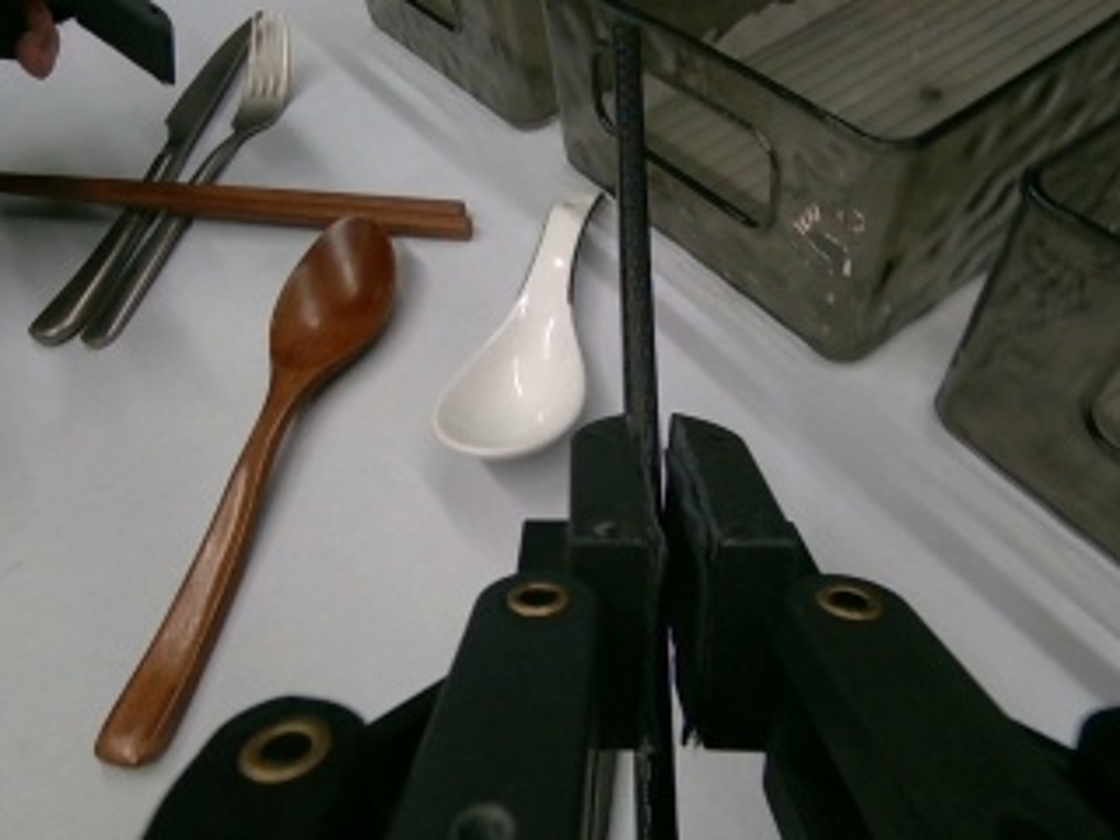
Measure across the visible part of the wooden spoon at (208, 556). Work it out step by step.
Physical span ~ 17.6 cm
Endpoints: (106, 761), (374, 225)
Span in pixels = sqrt((374 - 106)**2 + (761 - 225)**2) = 599 px
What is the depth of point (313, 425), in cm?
24.2
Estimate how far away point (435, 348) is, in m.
0.254
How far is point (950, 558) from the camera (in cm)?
18.7
